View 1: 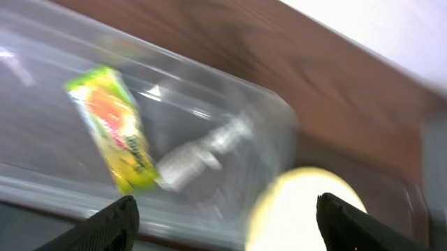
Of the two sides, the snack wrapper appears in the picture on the left.
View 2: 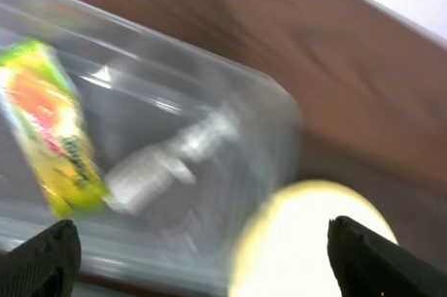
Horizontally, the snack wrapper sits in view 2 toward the left.
